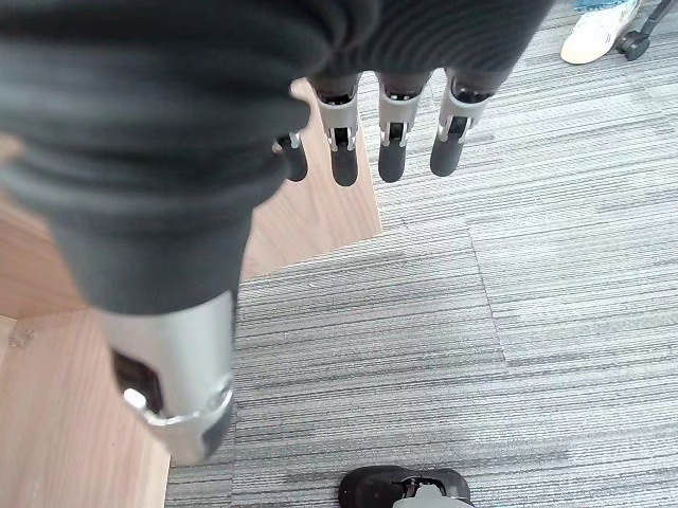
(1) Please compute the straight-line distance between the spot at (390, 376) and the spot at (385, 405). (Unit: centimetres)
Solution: 4.4 cm
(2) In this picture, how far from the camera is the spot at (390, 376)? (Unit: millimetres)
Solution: 524 mm
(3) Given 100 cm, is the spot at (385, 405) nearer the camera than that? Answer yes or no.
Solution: Yes
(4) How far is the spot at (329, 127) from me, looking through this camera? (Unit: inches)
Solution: 6.1 in
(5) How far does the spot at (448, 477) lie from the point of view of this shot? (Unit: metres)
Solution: 0.441 m
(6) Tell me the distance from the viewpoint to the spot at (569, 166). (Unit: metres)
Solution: 0.634 m
